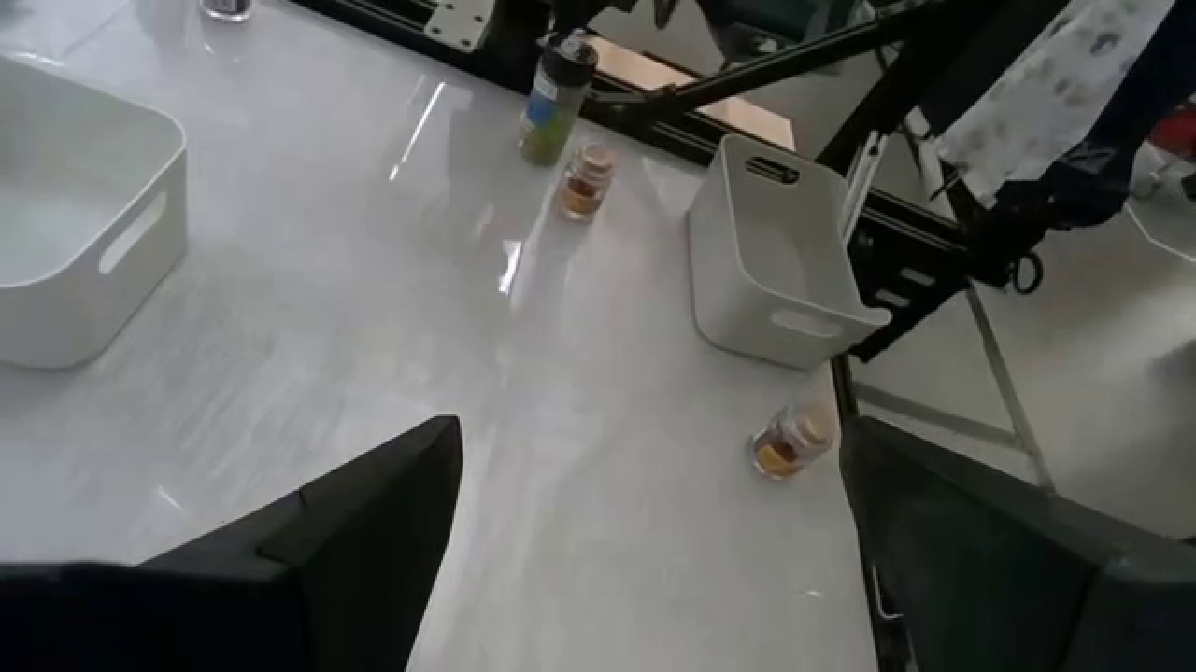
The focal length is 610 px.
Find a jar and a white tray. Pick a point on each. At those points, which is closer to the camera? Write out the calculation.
Jar: at (587, 176), depth: about 49.4 cm
White tray: at (94, 165), depth: about 35.1 cm
Comparison: 35.1 < 49.4
Closer: white tray
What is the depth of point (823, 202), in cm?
57.8
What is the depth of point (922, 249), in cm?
68.7
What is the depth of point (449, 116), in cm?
54.1
